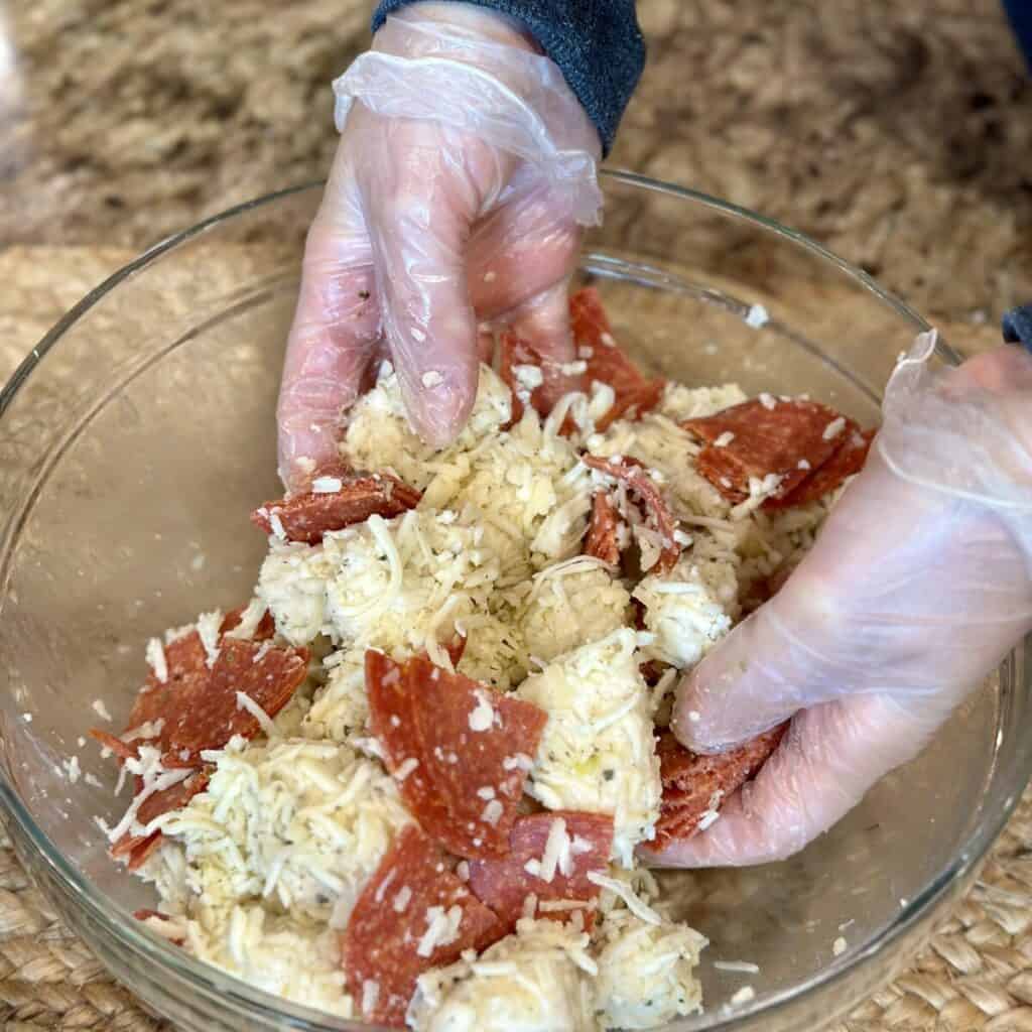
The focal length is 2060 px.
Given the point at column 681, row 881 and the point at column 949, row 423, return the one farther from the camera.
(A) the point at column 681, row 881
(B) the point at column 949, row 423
A

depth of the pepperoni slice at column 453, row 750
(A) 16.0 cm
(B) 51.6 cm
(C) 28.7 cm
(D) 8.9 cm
B

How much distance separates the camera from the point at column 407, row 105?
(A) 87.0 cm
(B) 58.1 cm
B

